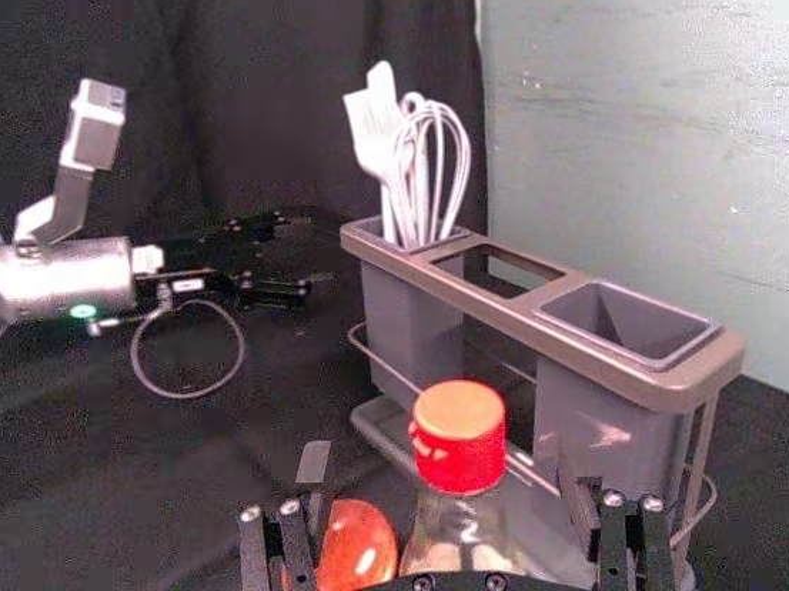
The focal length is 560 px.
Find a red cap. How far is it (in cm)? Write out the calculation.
Pixel: (457, 430)
Edges: (457, 380), (457, 493)
Apparent size = 493 - 380 = 113 px
Real size ≈ 3.5 cm
Depth = focal length × real size / apparent size = 560 × 3.5 / 113 = 17.3 cm
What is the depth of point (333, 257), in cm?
75.1
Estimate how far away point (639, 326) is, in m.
0.26
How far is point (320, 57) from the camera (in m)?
0.89
